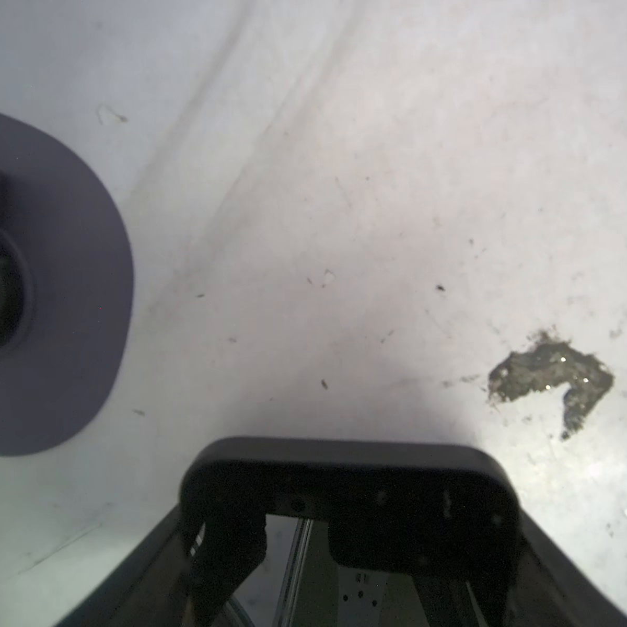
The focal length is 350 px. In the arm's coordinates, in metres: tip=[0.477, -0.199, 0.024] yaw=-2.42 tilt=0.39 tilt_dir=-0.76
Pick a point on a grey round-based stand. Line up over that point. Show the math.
Grey round-based stand: pixel (18, 391)
Going straight down, the gripper lands at: (345, 504)
Offset right in the picture ≈ -0.086 m
Offset up in the picture ≈ 0.031 m
Picture right, in the arm's axes = (cos(yaw), sin(yaw)) = (cos(-2.42), sin(-2.42)) = (-0.751, -0.661)
Picture up, in the arm's axes = (-sin(yaw), cos(yaw)) = (0.661, -0.751)
Move = offset right * picture right + offset up * picture up = -0.086 * (-0.751, -0.661) + 0.031 * (0.661, -0.751) = (0.085, 0.034) m
New position = tip + move = (0.477, -0.199) + (0.085, 0.034) = (0.562, -0.165) m
Length of the move = sqrt(0.085^2 + 0.034^2) = 0.092 m
Lined up before moving (within 0.02 m)? 0.092 >= 0.02, so no
